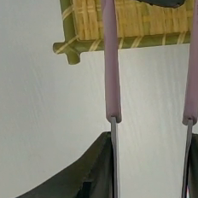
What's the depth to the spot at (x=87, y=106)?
306 millimeters
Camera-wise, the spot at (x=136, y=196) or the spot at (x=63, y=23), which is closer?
the spot at (x=63, y=23)
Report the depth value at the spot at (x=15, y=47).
310 millimeters
